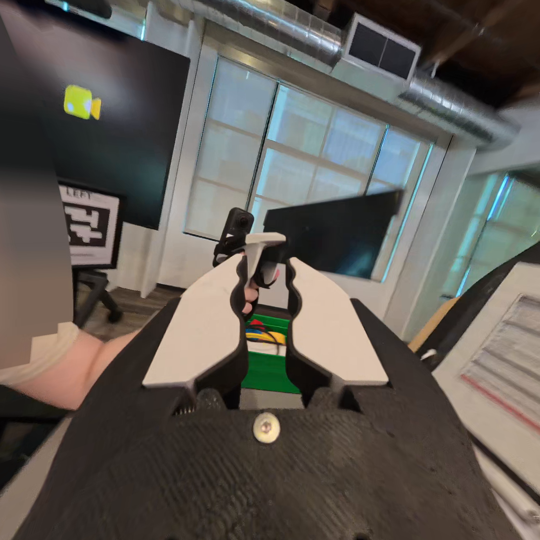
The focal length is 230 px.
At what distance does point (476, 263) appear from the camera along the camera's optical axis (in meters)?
3.727

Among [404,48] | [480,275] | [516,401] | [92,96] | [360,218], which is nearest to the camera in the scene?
[360,218]

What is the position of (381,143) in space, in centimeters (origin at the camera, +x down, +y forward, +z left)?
(-170.5, 304.8, -150.4)

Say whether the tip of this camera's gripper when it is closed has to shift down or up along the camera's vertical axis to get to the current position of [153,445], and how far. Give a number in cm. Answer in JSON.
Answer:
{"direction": "down", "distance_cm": 4.3}

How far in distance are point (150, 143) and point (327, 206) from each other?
1464mm

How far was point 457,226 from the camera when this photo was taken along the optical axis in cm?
306.6

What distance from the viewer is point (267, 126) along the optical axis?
109.95 inches

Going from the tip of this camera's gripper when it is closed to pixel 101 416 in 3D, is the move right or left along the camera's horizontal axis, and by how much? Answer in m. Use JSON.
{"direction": "left", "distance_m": 0.040}

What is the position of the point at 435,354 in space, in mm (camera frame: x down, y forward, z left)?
(165, 442, -322)

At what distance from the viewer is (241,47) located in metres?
2.488

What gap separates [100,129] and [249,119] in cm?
195.4

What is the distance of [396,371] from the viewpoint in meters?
0.066

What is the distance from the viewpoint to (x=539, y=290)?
35.8 cm

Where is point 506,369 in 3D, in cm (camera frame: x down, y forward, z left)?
(15.2, 34.5, -36.0)

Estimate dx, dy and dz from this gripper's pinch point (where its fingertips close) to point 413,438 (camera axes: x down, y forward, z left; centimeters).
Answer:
(4.5, -9.3, -3.4)

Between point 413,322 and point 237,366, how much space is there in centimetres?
392.9

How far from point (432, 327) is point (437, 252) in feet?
10.997

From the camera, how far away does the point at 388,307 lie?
352.6 cm

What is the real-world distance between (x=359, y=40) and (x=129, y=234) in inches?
111.98

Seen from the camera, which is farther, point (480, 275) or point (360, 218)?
point (480, 275)

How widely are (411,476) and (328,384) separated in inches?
0.97

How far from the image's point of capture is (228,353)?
0.071 metres

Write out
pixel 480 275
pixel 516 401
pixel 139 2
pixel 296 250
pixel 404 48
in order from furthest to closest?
pixel 480 275, pixel 139 2, pixel 404 48, pixel 516 401, pixel 296 250

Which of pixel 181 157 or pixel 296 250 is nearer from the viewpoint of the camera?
pixel 296 250

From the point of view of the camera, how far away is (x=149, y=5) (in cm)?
202.2

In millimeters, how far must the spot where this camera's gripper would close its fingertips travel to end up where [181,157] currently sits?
3024

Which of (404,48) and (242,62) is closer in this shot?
(404,48)
